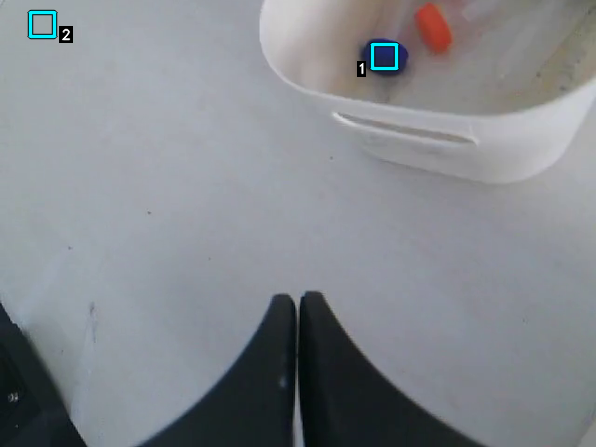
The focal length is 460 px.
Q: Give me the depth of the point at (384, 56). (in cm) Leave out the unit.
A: 34.4
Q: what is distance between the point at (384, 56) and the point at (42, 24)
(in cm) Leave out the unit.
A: 48.5
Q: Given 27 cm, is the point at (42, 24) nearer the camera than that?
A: No
